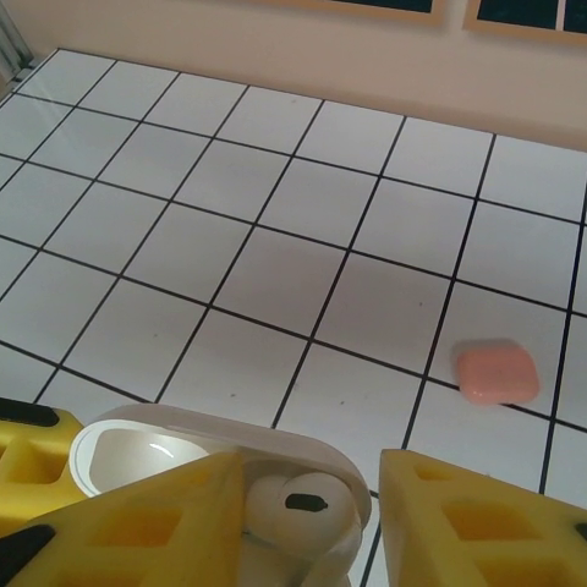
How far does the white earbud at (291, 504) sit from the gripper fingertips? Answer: 0.9 centimeters
